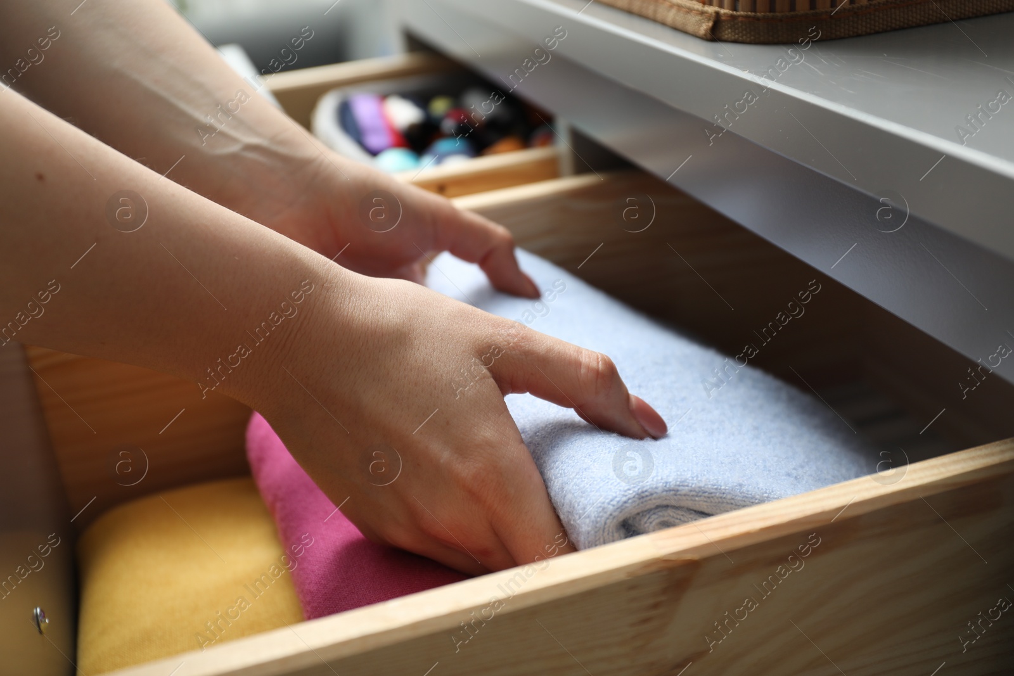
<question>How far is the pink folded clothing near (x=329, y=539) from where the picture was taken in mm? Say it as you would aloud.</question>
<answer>Five hundred twenty-six millimetres</answer>
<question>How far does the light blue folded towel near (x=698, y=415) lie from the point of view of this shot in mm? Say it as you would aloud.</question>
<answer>Five hundred twenty-nine millimetres</answer>
